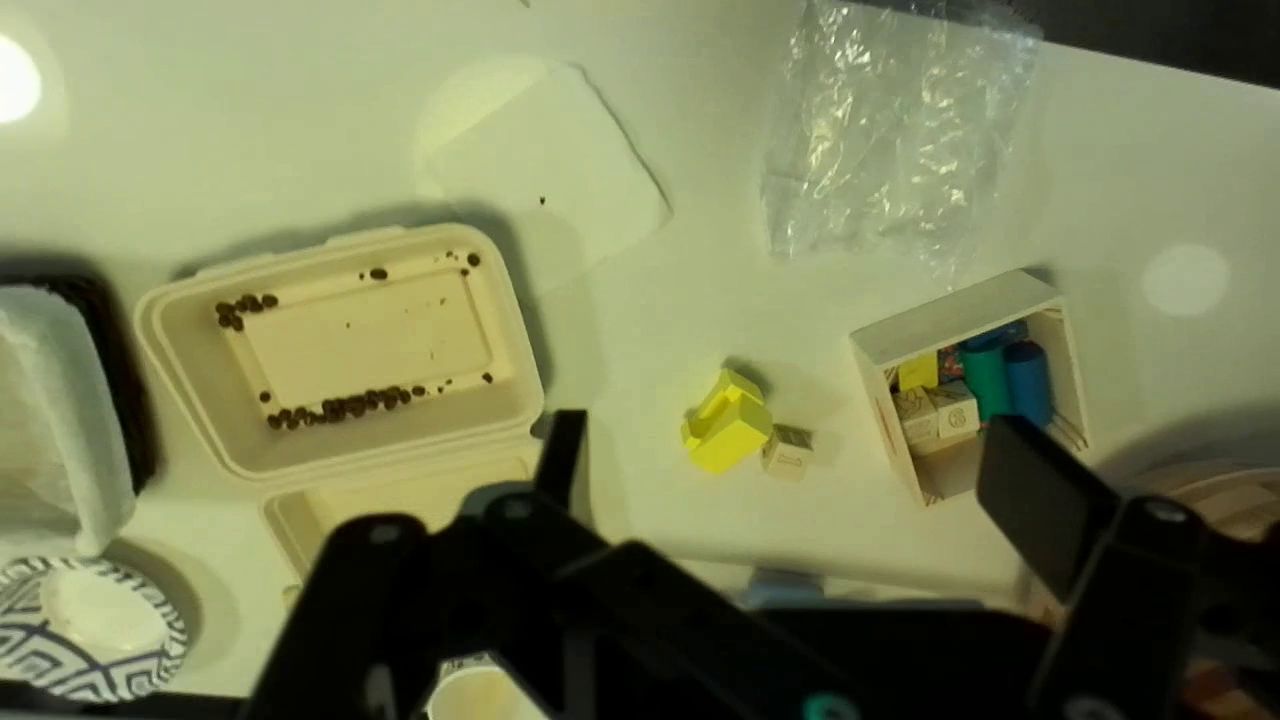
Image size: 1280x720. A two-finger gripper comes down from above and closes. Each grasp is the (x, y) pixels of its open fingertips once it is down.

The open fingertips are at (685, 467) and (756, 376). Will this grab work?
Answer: Yes

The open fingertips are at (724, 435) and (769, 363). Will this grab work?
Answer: No

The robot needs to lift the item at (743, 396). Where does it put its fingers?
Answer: [[685, 464], [770, 388]]

